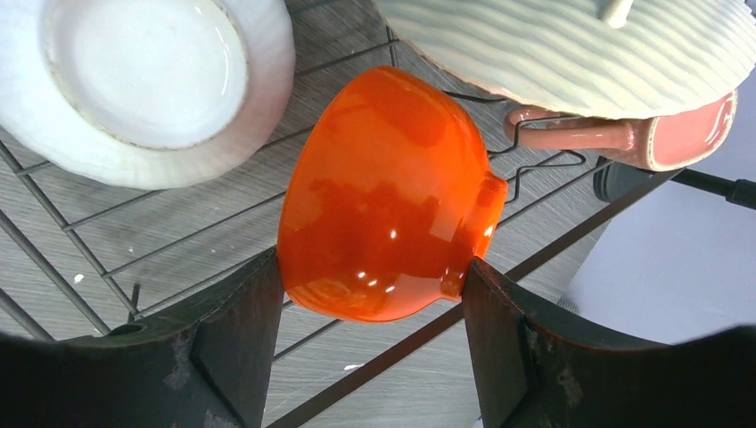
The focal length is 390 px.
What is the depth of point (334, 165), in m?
0.118
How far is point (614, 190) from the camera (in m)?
0.454
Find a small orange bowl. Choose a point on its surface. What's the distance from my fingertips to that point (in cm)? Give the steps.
Where the fingertips would meet: pixel (372, 259), depth: about 14.9 cm
Small orange bowl: pixel (383, 196), depth: about 11.6 cm
Forward = object depth - fingertip depth = 11.6 - 14.9 = -3.3 cm
Right of the fingertips: about 0.4 cm
Down from the fingertips: about -2.2 cm
Distance = sqrt(forward^2 + right^2 + down^2) = sqrt((-3.3)^2 + 0.4^2 + (-2.2)^2) = 4.0 cm
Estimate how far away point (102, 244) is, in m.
0.211
